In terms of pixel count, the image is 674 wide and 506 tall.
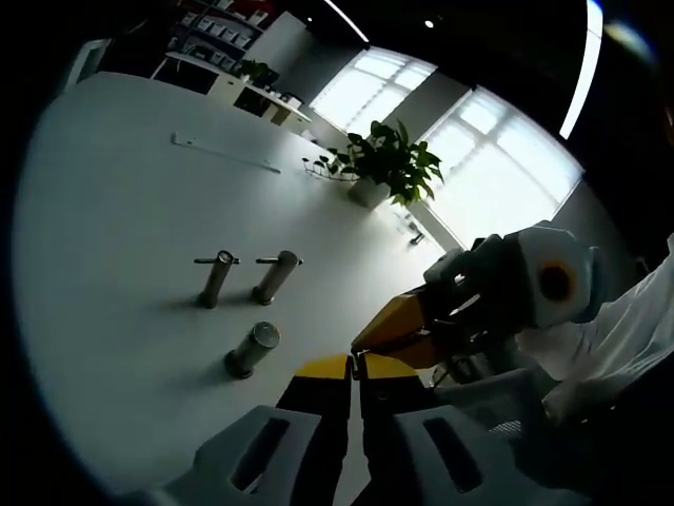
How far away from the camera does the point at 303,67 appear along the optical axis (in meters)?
3.636

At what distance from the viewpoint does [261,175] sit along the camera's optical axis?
44.1cm

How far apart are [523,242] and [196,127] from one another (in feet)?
2.099

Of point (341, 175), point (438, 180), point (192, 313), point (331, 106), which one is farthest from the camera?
point (331, 106)

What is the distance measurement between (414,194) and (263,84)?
10.944ft

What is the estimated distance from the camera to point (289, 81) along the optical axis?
384.1 cm

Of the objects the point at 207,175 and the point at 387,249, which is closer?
the point at 207,175

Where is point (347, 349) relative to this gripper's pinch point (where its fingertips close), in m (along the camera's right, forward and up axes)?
(-0.009, 0.149, -0.057)

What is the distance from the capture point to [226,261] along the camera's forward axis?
15.0cm

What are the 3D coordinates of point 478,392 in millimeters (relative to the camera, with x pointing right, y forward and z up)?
(182, 239, -194)

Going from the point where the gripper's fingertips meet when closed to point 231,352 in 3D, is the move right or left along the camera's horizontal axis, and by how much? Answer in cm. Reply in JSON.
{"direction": "left", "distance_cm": 10.8}

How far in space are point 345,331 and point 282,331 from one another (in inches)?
3.84

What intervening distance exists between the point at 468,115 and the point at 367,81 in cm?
187.8

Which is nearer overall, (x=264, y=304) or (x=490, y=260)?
(x=490, y=260)

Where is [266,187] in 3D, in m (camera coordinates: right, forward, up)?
(-0.174, 0.421, 0.145)

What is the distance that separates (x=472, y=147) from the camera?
6.962 feet

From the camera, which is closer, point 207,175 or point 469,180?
point 207,175

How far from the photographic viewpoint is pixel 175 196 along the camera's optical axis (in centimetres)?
22.1

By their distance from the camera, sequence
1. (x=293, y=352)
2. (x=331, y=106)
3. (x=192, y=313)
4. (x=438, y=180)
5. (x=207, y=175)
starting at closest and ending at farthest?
(x=192, y=313) < (x=293, y=352) < (x=207, y=175) < (x=438, y=180) < (x=331, y=106)

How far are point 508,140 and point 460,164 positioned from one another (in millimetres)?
726

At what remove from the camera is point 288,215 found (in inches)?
15.70

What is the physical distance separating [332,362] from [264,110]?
13.106 feet

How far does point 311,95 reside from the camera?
137.65 inches

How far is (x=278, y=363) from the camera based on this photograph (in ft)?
0.617

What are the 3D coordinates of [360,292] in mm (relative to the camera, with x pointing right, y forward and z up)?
(16, 387, -61)

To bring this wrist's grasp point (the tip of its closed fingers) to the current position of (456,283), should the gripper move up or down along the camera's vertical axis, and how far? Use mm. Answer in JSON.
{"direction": "up", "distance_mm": 41}

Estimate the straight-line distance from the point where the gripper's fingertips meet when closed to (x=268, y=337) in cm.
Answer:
6.0
